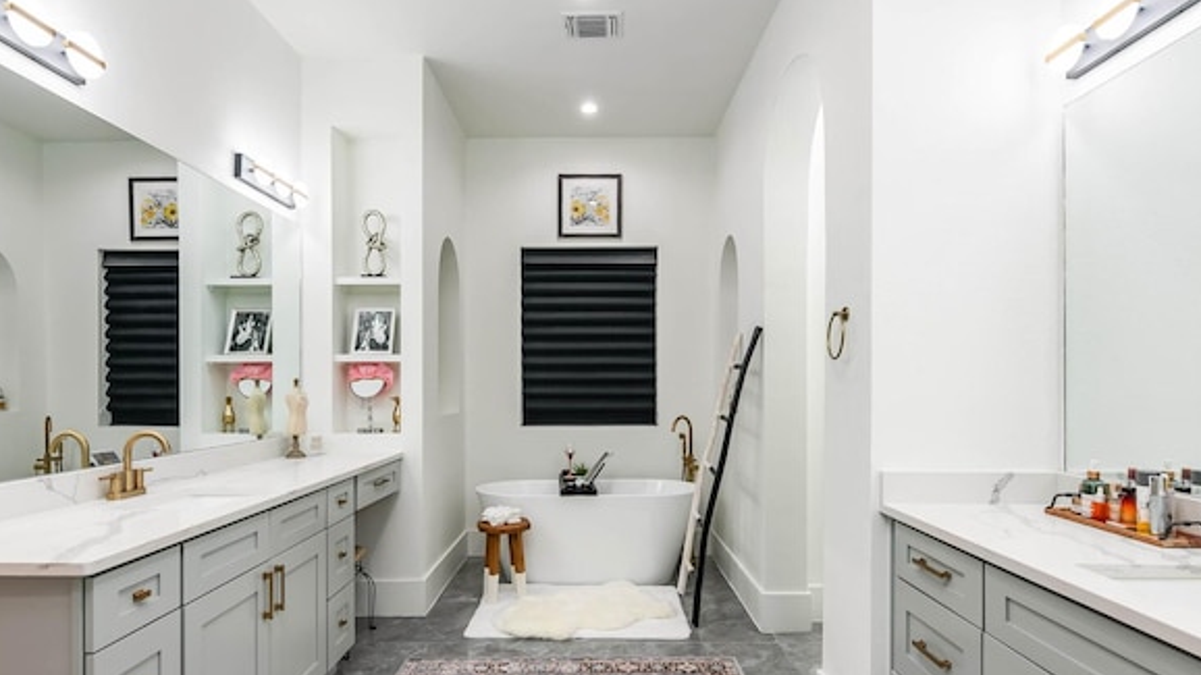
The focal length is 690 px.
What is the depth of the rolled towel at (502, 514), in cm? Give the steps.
Edge pixels: (481, 516), (522, 513)
True size ≈ 24.0 cm
Size in pixels = √((522 - 481)² + (516 - 513)²) = 41 px
Distance = focal length × true size / size in pixels = 690 × 24.0 / 41 = 403.9 cm
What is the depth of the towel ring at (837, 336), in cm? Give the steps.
Edge pixels: (841, 306), (833, 360)
True size ≈ 18.5 cm
Size in pixels = √((841 - 833)² + (360 - 306)²) = 55 px
Distance = focal length × true size / size in pixels = 690 × 18.5 / 55 = 232.1 cm
